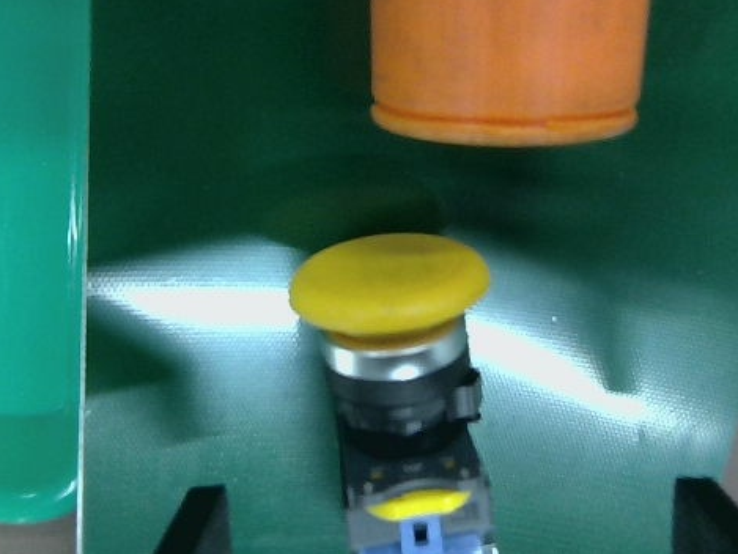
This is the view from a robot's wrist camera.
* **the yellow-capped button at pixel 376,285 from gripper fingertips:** 6 cm
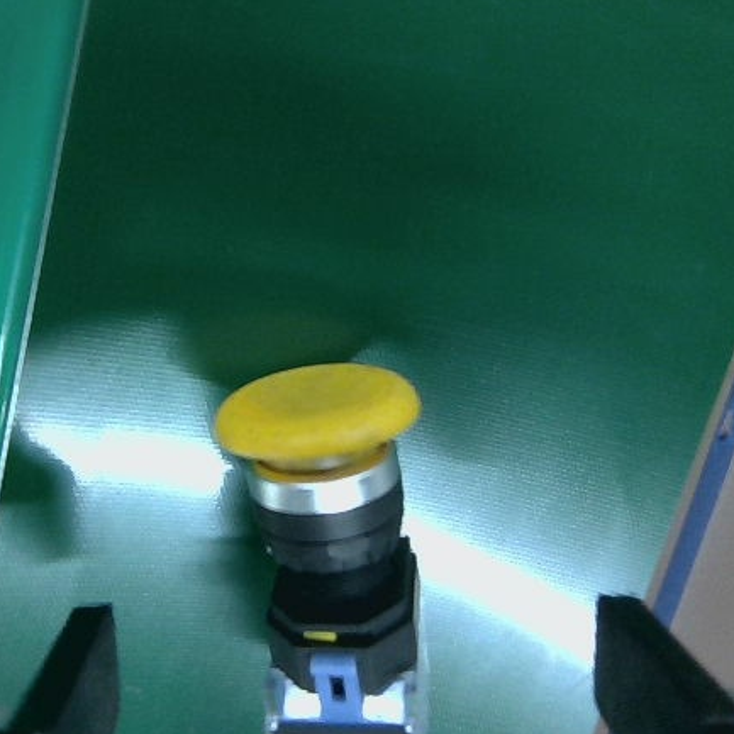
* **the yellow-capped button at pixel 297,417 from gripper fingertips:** 4 cm
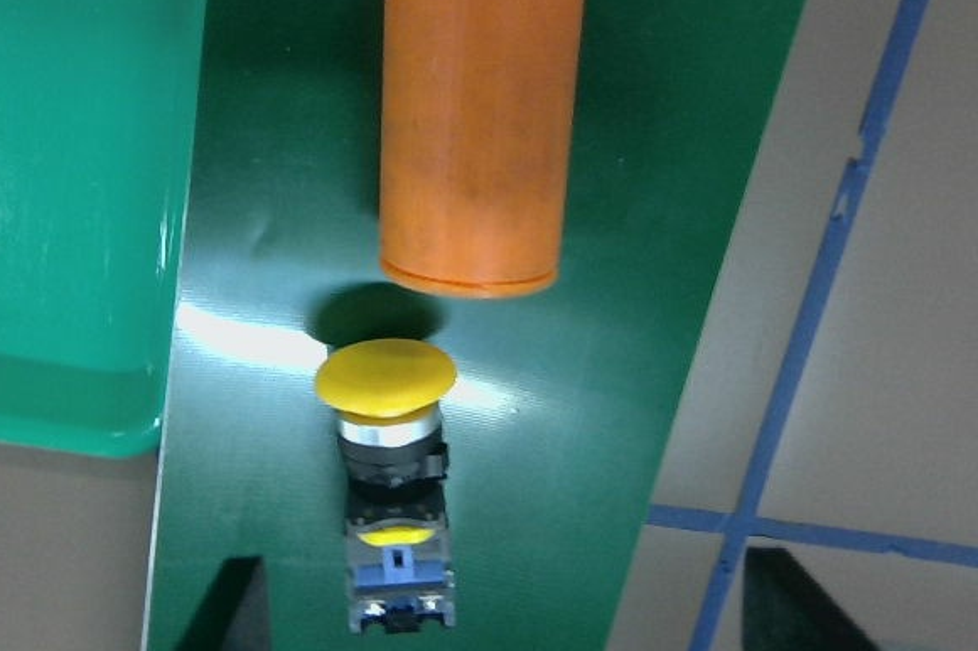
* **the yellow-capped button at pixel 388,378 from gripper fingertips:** 7 cm
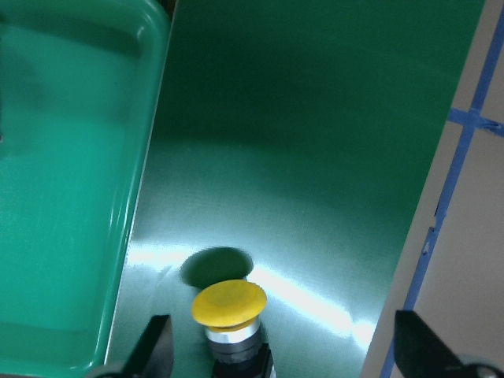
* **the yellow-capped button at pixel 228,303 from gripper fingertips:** 4 cm
